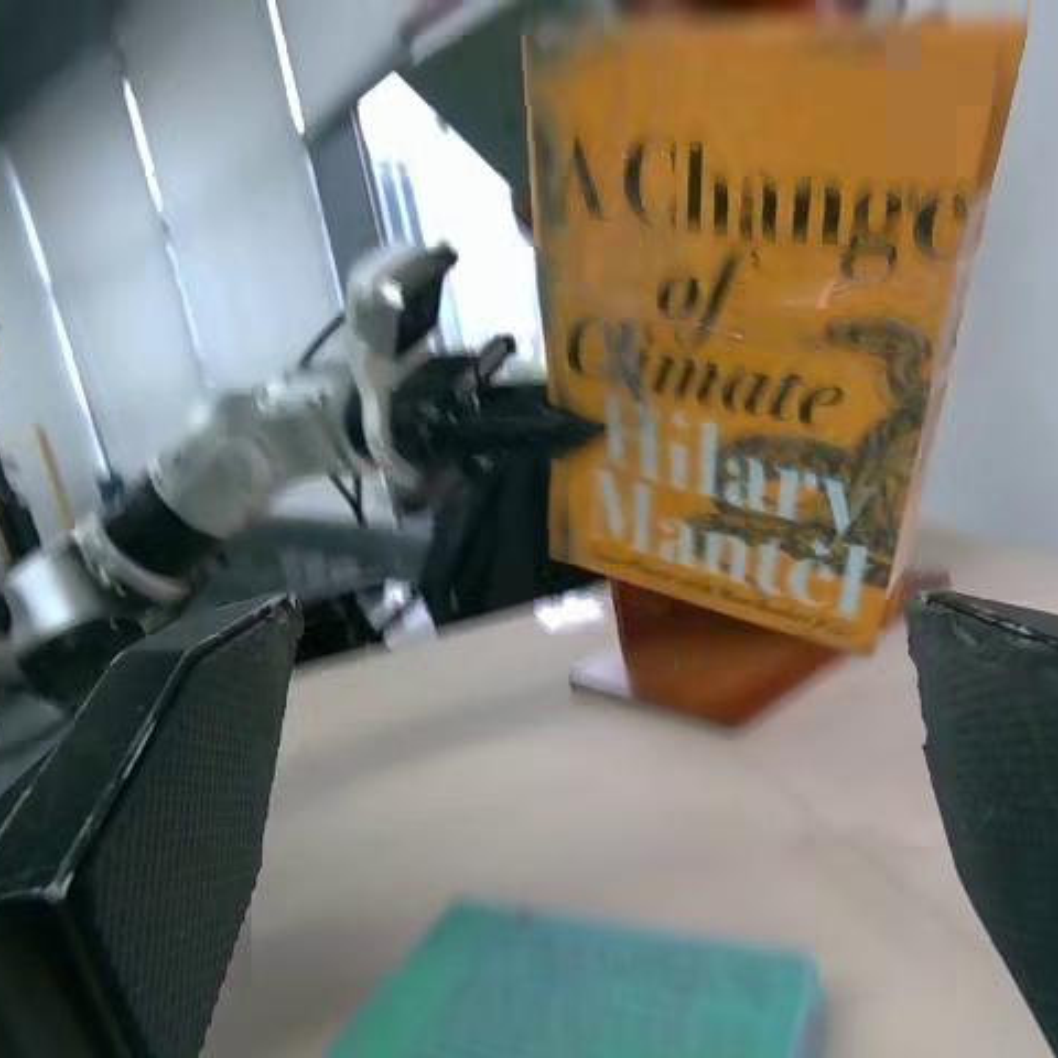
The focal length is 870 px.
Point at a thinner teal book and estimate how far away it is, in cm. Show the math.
Location: (501, 981)
Opposite edges: (389, 980), (818, 980)
Apparent size = 818 - 389 = 429 px
True size ≈ 15.1 cm
Depth = focal length * true size / apparent size = 870 * 15.1 / 429 = 30.6 cm
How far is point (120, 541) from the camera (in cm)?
46.8
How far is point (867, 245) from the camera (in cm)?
30.9
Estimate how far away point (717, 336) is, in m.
0.354
